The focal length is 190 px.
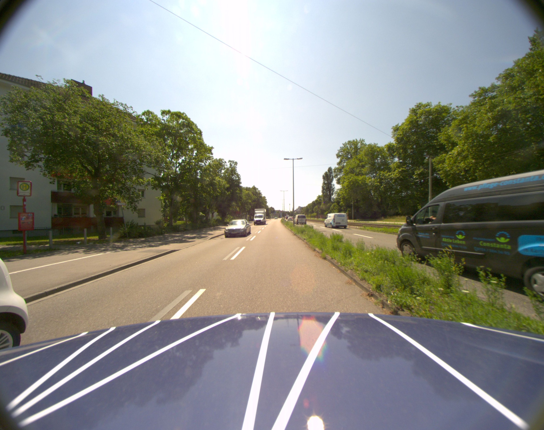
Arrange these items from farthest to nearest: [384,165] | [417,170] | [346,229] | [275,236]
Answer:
1. [384,165]
2. [417,170]
3. [346,229]
4. [275,236]

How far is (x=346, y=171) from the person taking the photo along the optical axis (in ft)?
172

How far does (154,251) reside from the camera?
9871mm

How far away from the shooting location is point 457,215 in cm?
478

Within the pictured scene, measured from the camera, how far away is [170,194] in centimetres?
2031

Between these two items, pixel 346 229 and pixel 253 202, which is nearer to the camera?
pixel 346 229

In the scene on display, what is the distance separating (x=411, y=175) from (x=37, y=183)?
58244 mm

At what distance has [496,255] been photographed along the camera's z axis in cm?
383

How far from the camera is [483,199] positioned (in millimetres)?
4211

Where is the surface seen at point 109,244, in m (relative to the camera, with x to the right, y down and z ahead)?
(-10.04, 1.67, 11.76)

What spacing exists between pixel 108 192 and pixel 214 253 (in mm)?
13165

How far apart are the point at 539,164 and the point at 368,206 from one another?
93.0 feet

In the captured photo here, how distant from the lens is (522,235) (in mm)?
3488

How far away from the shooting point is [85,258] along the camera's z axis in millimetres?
7910

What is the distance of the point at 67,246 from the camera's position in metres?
11.4

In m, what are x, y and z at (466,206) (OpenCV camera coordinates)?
(4.58, -0.24, 4.53)

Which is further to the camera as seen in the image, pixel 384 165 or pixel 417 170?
pixel 384 165

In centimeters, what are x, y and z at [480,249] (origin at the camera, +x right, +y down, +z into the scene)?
(454, 72, 418)

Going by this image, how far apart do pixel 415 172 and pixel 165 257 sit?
51.2 metres

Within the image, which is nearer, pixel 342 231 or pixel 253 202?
pixel 342 231

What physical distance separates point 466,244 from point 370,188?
46449 mm

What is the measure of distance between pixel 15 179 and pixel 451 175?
55.8 metres

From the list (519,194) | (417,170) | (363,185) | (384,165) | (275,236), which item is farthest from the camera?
(384,165)
